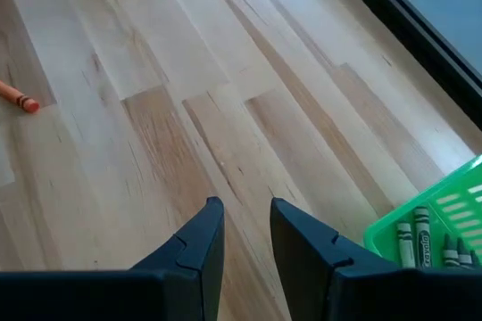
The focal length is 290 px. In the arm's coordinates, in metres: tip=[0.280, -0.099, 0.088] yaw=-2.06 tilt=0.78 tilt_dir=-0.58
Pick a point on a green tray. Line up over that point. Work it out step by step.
Green tray: pixel (446, 222)
Where the gripper would land: (226, 245)
Error right in the picture ≈ 0.168 m
Error up in the picture ≈ 0.018 m
Picture right, in the arm's axes = (cos(yaw), sin(yaw)) = (cos(-2.06), sin(-2.06)) = (-0.470, -0.883)
Picture up, in the arm's axes = (-sin(yaw), cos(yaw)) = (0.883, -0.470)
Move = error right * picture right + error up * picture up = 0.168 * (-0.470, -0.883) + 0.018 * (0.883, -0.470) = (-0.063, -0.157) m
Goal = tip + move = (0.280, -0.099) + (-0.063, -0.157) = (0.217, -0.256) m
Length of the move = sqrt((-0.063)^2 + (-0.157)^2) = 0.169 m
Lined up already (within 0.02 m)? 0.169 >= 0.02, so no
